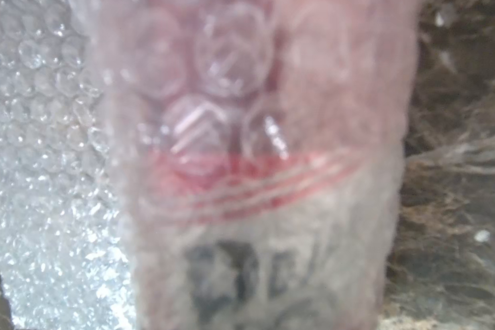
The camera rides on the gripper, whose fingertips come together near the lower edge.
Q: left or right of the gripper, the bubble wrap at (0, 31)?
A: Left.
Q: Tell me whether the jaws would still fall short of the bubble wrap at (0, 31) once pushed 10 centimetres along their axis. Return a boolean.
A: False
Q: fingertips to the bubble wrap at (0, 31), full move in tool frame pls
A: Left by 10.1 centimetres, up by 8.5 centimetres, forward by 5.0 centimetres.
